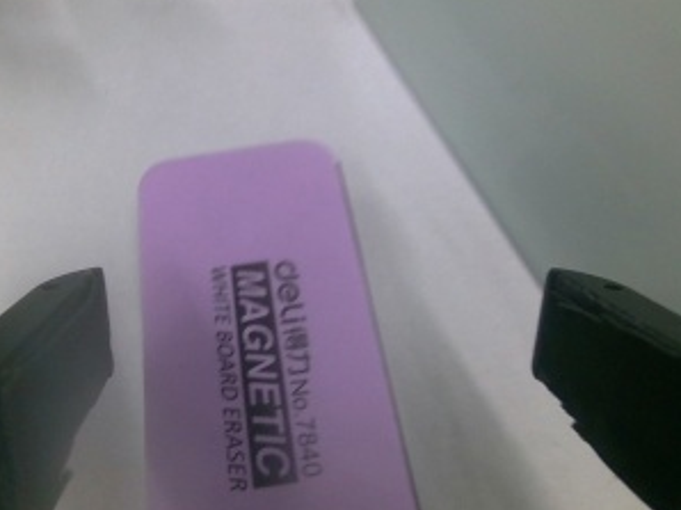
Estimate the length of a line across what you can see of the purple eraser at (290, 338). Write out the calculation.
Real span: about 5.0 cm
Endpoints: (145, 343), (378, 336)
Span in the image = sqrt((378 - 145)^2 + (343 - 336)^2) = 233 px
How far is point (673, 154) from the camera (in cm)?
10.2
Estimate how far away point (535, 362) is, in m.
0.094
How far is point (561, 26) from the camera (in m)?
0.119
